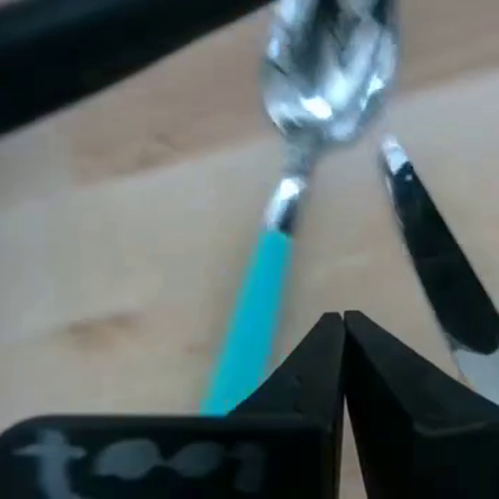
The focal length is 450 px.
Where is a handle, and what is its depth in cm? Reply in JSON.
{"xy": [239, 373], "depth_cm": 15.0}
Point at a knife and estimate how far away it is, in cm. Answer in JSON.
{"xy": [494, 368], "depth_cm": 14.5}
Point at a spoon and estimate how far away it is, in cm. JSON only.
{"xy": [331, 49], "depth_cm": 14.4}
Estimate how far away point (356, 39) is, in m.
0.143
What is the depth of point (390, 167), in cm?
14.5
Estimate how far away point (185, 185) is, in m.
0.154
